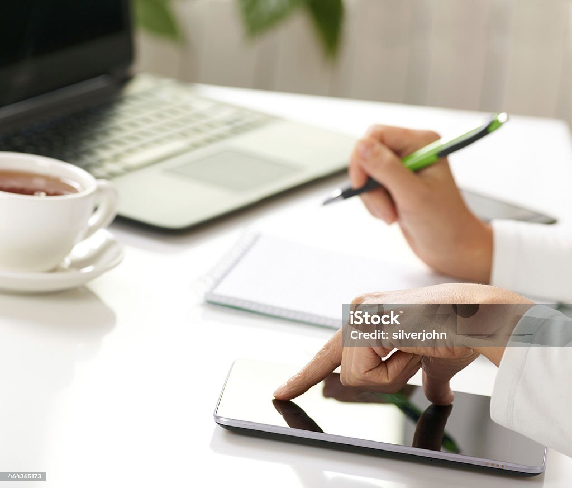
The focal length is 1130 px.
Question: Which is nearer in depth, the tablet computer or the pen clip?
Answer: tablet computer

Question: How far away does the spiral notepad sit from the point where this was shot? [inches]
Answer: 29.2

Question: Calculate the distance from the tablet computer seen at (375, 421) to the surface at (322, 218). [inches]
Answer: 11.1

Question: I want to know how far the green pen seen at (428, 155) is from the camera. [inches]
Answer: 31.9

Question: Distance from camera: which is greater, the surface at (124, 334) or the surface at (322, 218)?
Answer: surface at (322, 218)

